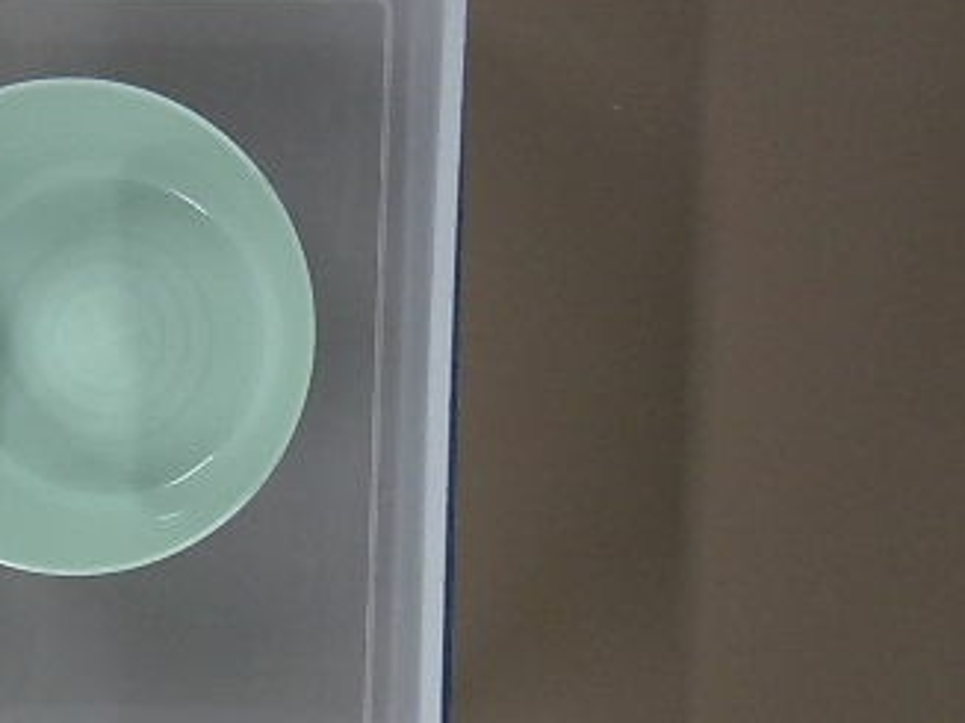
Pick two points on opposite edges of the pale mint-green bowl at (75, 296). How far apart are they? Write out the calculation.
True size: about 12.1 cm
Edges: (72, 81), (72, 573)
Apparent size = 573 - 81 = 492 px
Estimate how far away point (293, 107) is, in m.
0.373
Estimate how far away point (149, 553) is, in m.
0.349
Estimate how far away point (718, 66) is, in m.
0.365
